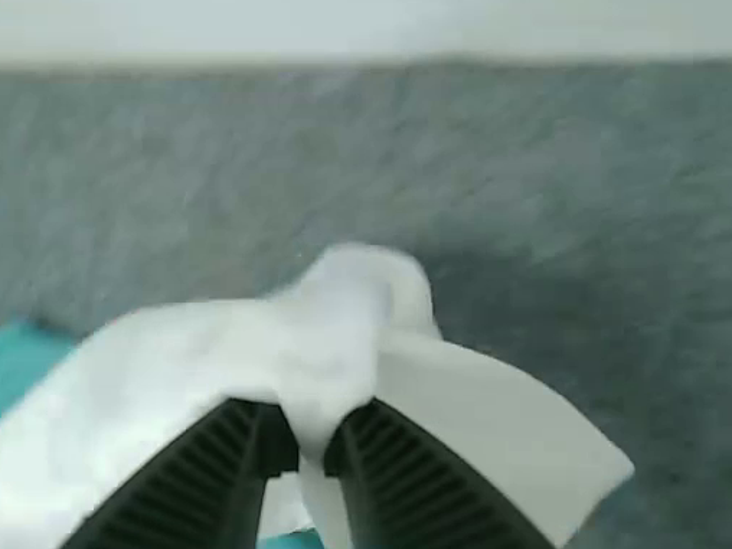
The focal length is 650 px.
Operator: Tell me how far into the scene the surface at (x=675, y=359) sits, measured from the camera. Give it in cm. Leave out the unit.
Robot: 30.5
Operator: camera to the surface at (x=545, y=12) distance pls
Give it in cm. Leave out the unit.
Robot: 36.5
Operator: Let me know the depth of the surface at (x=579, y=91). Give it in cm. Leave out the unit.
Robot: 36.7
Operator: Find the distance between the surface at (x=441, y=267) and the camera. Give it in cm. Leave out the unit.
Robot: 33.9
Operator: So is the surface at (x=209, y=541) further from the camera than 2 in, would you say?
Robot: Yes
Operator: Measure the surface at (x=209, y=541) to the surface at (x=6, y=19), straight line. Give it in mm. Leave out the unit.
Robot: 458
